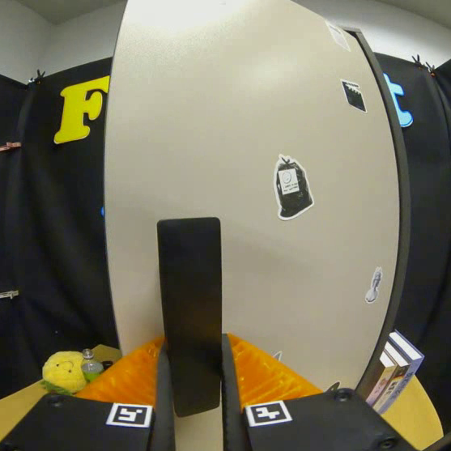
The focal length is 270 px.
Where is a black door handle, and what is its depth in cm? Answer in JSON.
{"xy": [189, 303], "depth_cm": 11.4}
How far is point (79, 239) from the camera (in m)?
0.890
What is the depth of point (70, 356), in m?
0.602
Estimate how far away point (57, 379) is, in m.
0.518
